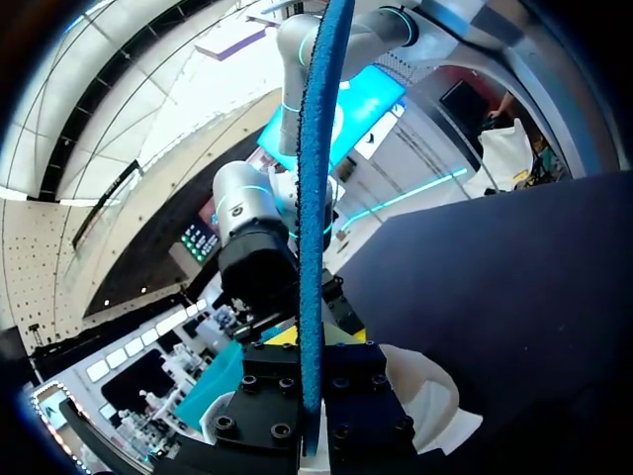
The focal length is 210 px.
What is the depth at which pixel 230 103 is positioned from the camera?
14.105 feet

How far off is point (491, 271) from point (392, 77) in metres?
1.393

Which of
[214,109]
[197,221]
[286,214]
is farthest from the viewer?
[197,221]

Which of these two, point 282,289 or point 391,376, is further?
point 282,289

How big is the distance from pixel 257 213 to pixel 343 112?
132.6cm

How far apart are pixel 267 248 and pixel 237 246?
2.6 centimetres

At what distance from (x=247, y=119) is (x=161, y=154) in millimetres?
2660

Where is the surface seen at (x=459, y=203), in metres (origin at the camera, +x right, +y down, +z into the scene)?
(0.366, -0.099, 0.432)

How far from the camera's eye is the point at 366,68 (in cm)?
102.8

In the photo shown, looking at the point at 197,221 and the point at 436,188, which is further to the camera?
the point at 197,221

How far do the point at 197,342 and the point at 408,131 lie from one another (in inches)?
302.17

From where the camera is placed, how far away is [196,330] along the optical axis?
566.9 centimetres

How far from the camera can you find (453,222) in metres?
0.401

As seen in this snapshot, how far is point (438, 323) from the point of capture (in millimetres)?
235

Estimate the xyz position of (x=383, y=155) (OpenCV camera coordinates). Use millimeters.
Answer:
(1448, -1832, 4004)

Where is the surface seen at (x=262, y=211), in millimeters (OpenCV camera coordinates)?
(-67, -40, 263)

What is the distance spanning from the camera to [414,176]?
12.246 ft

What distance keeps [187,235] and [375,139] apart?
21.665ft

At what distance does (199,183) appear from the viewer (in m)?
5.443

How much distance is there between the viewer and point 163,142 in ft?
14.211

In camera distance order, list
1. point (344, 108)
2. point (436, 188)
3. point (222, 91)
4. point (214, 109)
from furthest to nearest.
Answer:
point (214, 109) → point (222, 91) → point (436, 188) → point (344, 108)

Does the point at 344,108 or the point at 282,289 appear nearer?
the point at 282,289

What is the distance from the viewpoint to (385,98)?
1074 mm
